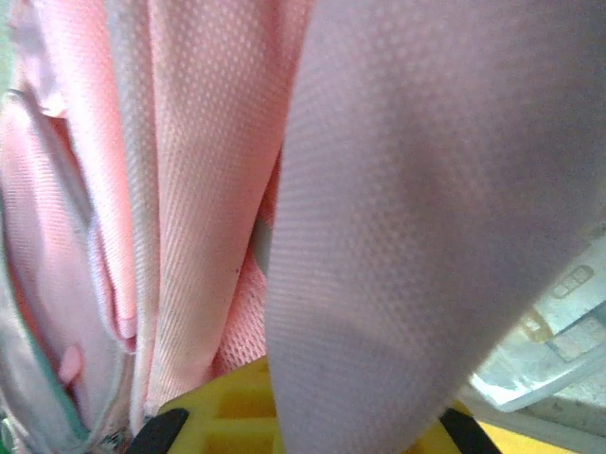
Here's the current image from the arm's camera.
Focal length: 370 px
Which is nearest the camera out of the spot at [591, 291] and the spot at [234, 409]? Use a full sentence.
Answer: Of the spot at [591, 291] and the spot at [234, 409], the lower depth value goes to the spot at [234, 409].
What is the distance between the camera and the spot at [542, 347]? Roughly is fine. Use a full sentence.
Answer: The image puts the spot at [542, 347] at a depth of 130 mm.
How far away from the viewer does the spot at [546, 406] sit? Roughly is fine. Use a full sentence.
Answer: The distance from the camera to the spot at [546, 406] comes out to 132 mm.
